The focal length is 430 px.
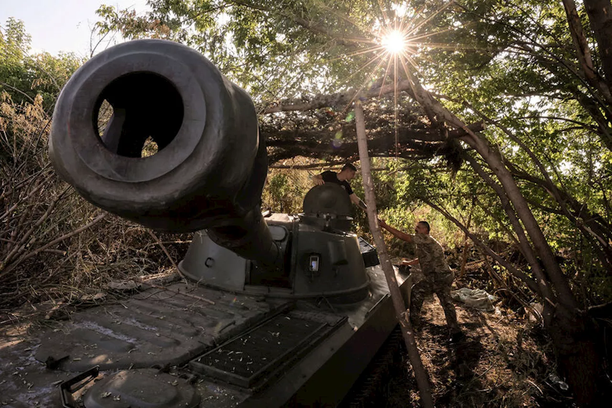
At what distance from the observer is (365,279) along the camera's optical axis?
506 cm

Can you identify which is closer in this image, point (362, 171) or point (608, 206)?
point (362, 171)

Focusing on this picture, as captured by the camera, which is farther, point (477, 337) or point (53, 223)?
point (477, 337)

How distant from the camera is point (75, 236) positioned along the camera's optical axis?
4031 millimetres

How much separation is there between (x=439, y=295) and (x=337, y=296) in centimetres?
335

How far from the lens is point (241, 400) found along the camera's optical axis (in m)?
2.53

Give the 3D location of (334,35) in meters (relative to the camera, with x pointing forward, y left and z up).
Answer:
(6.18, -0.41, 2.44)

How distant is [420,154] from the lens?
6766mm

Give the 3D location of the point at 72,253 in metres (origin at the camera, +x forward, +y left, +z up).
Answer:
(3.74, 2.04, -0.43)

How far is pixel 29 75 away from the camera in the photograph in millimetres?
13828

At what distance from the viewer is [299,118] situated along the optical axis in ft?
20.9

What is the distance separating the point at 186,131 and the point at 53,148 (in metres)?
0.49

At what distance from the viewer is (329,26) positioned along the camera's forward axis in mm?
6309

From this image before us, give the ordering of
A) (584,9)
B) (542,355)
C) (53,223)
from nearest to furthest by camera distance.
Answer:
1. (53,223)
2. (584,9)
3. (542,355)

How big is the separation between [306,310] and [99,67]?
3188 millimetres

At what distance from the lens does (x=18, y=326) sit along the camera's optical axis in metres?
3.18

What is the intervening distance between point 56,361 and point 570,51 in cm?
624

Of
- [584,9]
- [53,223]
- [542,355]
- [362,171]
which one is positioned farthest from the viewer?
[542,355]

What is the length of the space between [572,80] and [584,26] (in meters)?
0.73

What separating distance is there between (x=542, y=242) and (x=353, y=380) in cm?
307

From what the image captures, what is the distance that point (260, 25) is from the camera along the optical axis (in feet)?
28.5

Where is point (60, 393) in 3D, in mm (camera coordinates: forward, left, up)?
(2254, 1291, -1000)

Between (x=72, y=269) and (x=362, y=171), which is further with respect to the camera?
(x=362, y=171)
